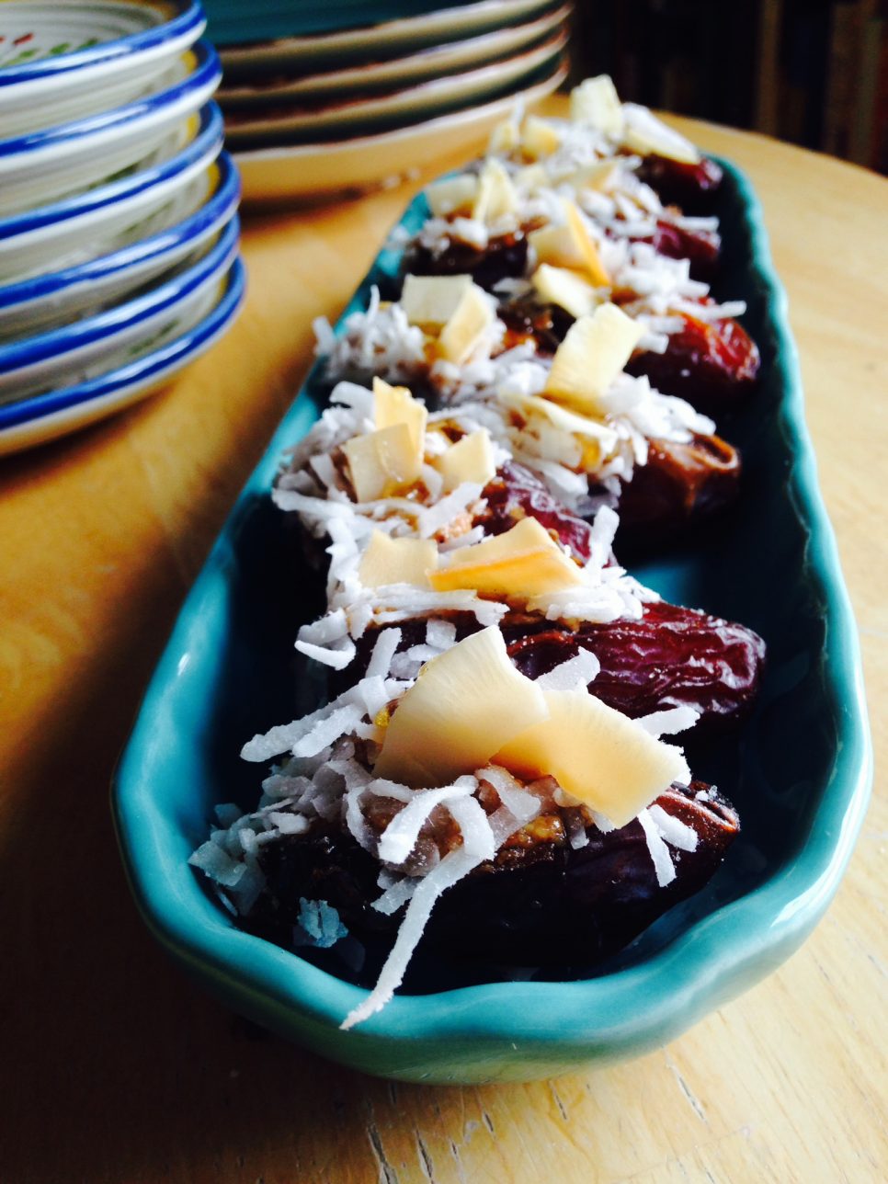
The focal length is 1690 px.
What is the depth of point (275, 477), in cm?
23.5
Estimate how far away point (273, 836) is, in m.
0.170
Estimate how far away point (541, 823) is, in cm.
16.4
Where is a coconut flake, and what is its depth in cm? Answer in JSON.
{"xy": [414, 932], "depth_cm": 15.5}
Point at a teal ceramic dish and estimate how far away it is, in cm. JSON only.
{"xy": [753, 769], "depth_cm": 19.0}
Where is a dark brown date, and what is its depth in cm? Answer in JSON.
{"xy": [509, 888], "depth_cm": 16.4}
